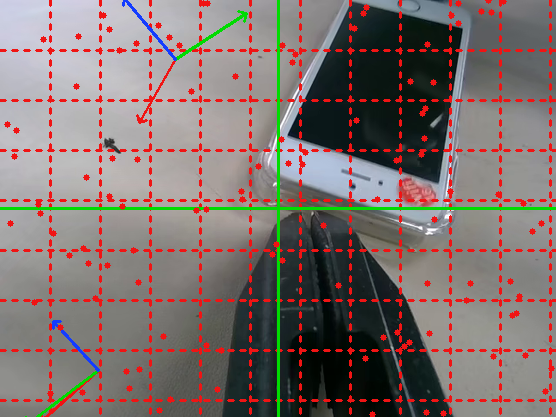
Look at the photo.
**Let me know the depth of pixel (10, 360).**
3.3 inches

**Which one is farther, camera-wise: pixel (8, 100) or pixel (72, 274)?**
pixel (8, 100)

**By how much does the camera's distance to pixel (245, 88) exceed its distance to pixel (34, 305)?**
1.6 inches

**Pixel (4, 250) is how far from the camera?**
3.8 inches

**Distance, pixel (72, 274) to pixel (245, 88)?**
3.5 inches

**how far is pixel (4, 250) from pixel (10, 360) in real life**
1.2 inches

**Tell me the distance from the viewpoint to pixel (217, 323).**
3.6 inches

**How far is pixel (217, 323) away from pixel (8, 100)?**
4.5 inches

